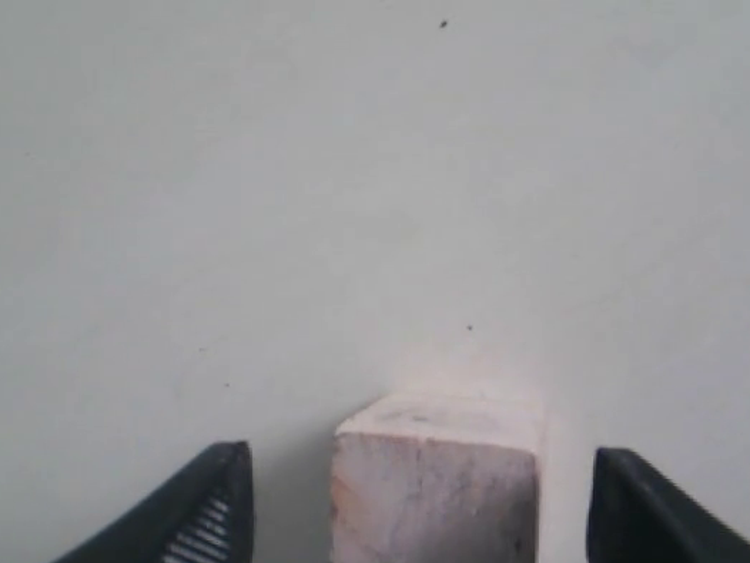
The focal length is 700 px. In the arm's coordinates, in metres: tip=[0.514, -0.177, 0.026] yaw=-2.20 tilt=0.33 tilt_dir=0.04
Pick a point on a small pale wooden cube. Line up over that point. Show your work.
Small pale wooden cube: at (434, 473)
Going straight down, the gripper lands at: (435, 487)
Error right in the picture ≈ -0.001 m
Error up in the picture ≈ 0.003 m
Picture right, in the arm's axes = (cos(yaw), sin(yaw)) = (cos(-2.20), sin(-2.20)) = (-0.589, -0.808)
Picture up, in the arm's axes = (-sin(yaw), cos(yaw)) = (0.808, -0.589)
Move = error right * picture right + error up * picture up = -0.001 * (-0.589, -0.808) + 0.003 * (0.808, -0.589) = (0.003, -0.001) m
New position = tip + move = (0.514, -0.177) + (0.003, -0.001) = (0.517, -0.178) m
Length of the move = sqrt(0.003^2 + (-0.001)^2) = 0.003 m
Lined up already (within 0.02 m)? 0.003 < 0.02, so yes
